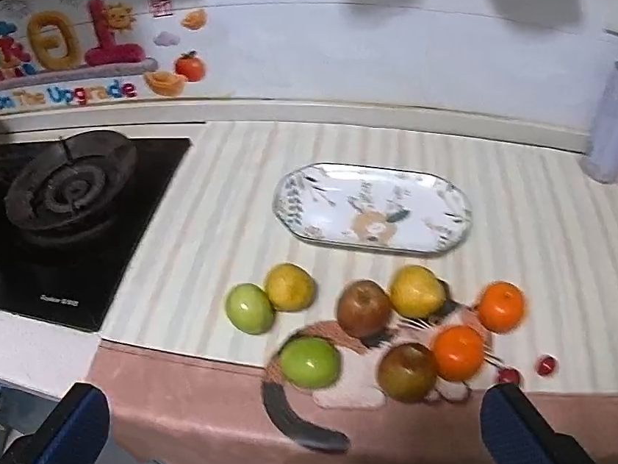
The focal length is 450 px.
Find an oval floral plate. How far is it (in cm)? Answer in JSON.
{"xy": [328, 203], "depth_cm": 65.9}
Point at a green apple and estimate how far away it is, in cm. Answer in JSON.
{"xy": [247, 306], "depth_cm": 51.1}
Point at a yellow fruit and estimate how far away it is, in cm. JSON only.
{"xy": [288, 286], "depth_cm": 52.7}
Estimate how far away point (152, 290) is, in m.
0.587
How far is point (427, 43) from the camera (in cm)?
64.8
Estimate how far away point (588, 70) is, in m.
0.604
